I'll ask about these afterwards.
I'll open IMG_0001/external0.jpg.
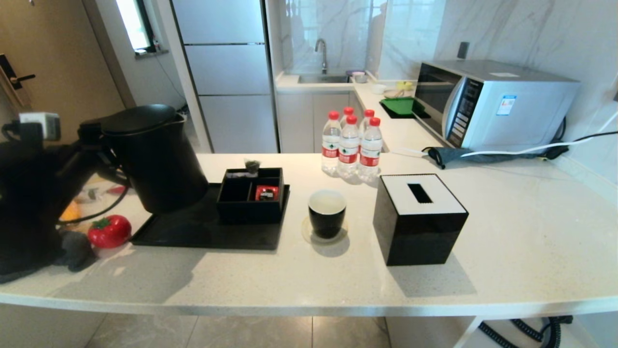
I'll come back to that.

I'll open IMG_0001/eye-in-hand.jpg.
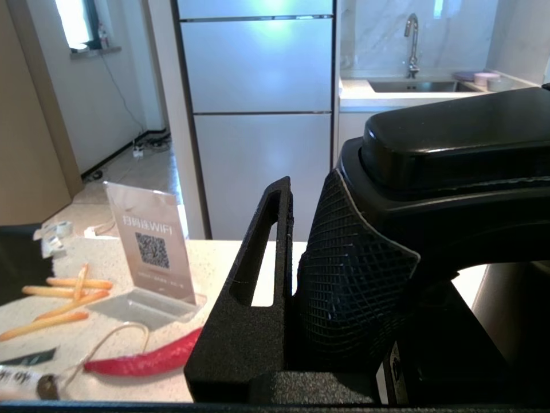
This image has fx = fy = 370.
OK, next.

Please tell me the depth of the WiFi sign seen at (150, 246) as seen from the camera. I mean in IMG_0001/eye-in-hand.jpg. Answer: The distance between the camera and the WiFi sign seen at (150, 246) comes out to 1.5 ft.
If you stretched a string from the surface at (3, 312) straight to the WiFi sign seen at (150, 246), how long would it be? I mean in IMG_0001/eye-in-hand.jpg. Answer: The Euclidean distance from the surface at (3, 312) to the WiFi sign seen at (150, 246) measures 0.7 ft.
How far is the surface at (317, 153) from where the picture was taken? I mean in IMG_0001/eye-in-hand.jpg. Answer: The surface at (317, 153) appears at a camera distance of 5.8 ft.
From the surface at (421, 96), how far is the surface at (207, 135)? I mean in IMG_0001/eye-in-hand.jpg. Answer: As the crow flies, the surface at (421, 96) to the surface at (207, 135) is 3.3 ft.
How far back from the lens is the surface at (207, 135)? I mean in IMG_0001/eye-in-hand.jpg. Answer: The surface at (207, 135) lies at roughly 5.9 ft from the camera.
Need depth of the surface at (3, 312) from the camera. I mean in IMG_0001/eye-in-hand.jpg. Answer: The surface at (3, 312) lies at roughly 1.6 ft from the camera.
